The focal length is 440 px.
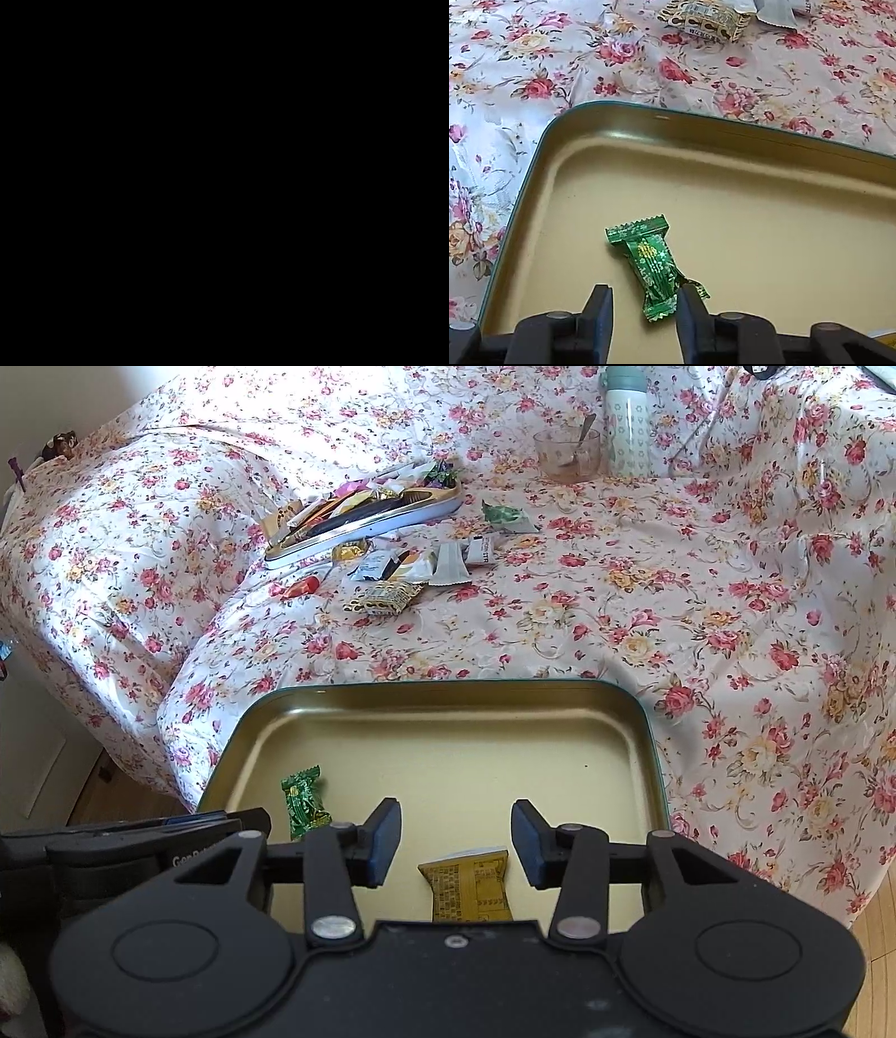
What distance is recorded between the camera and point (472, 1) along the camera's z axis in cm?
35.8

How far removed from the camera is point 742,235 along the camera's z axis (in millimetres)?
256

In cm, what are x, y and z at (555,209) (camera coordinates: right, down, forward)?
(-6.6, 1.6, 24.5)

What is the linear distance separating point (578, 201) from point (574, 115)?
5.2cm

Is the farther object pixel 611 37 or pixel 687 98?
pixel 611 37

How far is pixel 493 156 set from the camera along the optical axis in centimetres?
27.4

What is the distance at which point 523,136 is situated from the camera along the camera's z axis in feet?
0.91

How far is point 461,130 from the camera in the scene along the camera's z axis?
0.27 metres

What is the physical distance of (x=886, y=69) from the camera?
352 mm

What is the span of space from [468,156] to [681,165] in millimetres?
142

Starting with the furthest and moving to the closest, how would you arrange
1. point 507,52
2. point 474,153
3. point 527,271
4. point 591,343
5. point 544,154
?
point 507,52, point 474,153, point 544,154, point 527,271, point 591,343

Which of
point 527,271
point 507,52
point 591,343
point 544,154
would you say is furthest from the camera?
point 507,52

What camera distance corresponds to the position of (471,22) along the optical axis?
33.9 centimetres

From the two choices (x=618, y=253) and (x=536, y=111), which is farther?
(x=536, y=111)

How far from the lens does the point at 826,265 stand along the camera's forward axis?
0.25 m

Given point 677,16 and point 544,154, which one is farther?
point 677,16

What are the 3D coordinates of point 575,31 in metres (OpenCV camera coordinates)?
(-0.077, -0.122, 0.338)

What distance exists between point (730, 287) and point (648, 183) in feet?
0.26

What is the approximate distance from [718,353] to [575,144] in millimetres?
197

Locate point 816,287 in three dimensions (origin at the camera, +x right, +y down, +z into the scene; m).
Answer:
(0.085, 0.061, 0.243)

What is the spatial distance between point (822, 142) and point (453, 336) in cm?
24.7

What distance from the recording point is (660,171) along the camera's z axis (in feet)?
0.90

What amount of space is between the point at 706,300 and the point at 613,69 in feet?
0.58
